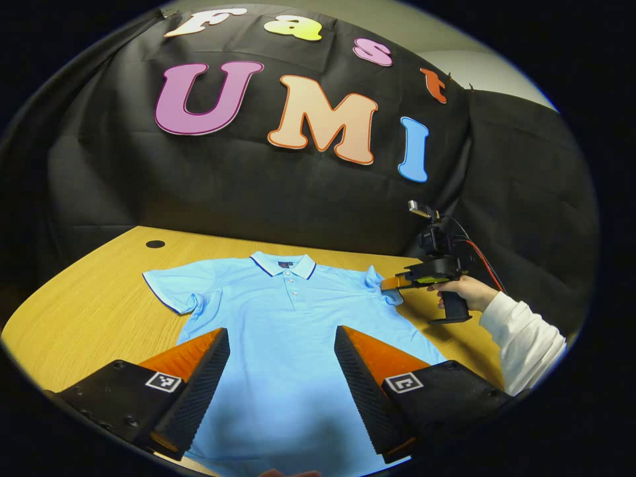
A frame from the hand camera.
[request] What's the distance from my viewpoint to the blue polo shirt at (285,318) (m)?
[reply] Depth: 0.295 m.
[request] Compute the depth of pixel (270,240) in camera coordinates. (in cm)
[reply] It's 62.9 cm away.
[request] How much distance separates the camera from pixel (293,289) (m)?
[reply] About 0.390 m.
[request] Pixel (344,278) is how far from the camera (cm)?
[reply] Somewhere near 49.3 cm.
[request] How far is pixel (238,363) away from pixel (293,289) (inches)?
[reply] Close to 8.4 in.
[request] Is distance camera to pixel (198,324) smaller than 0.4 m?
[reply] yep
